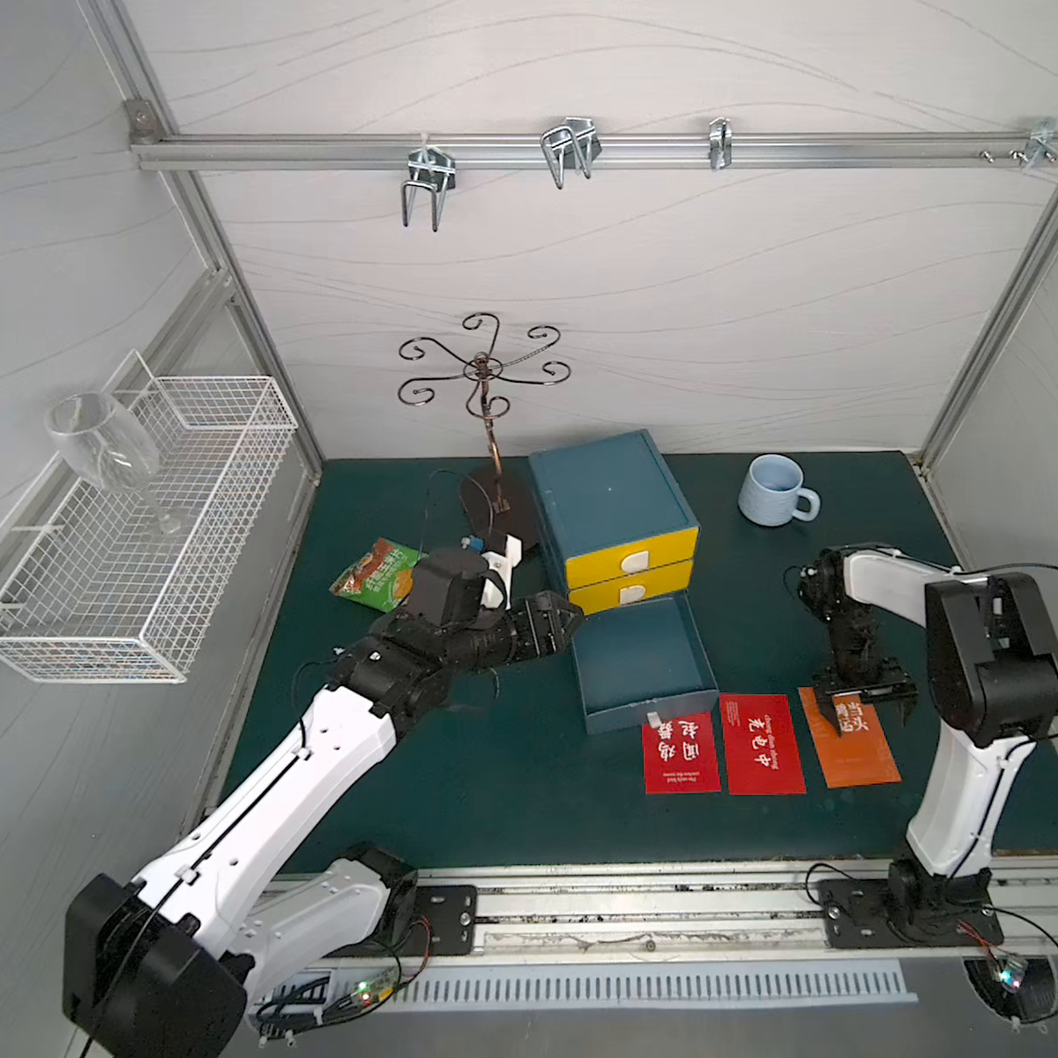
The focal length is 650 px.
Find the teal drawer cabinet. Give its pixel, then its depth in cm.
(619, 527), 85.1 cm
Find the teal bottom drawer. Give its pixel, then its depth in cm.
(634, 664), 95.8 cm
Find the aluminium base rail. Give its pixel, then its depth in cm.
(532, 919), 76.2 cm
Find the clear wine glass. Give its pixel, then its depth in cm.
(122, 453), 62.9 cm
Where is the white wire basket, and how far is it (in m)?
(136, 577), 0.682 m
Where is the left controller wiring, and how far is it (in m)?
(285, 1007), 0.698 m
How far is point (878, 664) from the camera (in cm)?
82.3
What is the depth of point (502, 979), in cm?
71.7
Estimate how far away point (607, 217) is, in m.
0.913
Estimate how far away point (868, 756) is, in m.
0.882
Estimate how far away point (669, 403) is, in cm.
119.6
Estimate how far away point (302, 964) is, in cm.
54.2
